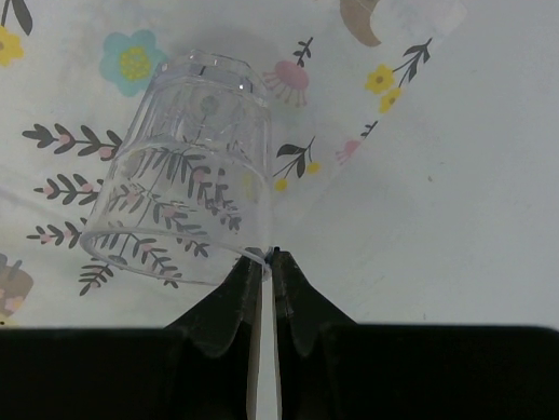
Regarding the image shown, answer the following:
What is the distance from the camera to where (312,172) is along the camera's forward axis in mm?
222

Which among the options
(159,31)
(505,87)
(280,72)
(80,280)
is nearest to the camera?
(159,31)

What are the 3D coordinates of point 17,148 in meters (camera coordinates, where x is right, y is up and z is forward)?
(-0.107, 0.025, 0.169)

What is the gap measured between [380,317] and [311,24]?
0.207 metres

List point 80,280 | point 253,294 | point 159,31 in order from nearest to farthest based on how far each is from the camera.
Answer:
point 253,294 < point 159,31 < point 80,280

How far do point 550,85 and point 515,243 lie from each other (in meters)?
0.117

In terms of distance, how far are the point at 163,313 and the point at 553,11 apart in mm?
263

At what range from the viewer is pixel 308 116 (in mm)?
204

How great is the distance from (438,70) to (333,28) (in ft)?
0.210

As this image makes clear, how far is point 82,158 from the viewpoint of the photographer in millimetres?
180

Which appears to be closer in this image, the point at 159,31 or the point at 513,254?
the point at 159,31

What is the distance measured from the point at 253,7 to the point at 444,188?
0.516 feet

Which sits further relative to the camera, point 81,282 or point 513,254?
point 513,254

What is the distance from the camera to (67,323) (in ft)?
0.726

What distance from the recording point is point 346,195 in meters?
0.238

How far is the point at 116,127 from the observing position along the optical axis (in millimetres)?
178

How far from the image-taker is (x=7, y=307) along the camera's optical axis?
20.5 centimetres

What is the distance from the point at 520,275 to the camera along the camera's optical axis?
13.18 inches

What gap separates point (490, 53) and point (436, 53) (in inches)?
1.32

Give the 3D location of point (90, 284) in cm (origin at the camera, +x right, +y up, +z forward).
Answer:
(-9.6, -3.8, 21.3)

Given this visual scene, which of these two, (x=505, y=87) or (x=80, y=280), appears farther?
(x=505, y=87)

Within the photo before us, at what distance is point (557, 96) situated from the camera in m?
0.250

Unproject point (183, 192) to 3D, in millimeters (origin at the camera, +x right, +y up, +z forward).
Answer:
(-30, 5, 132)
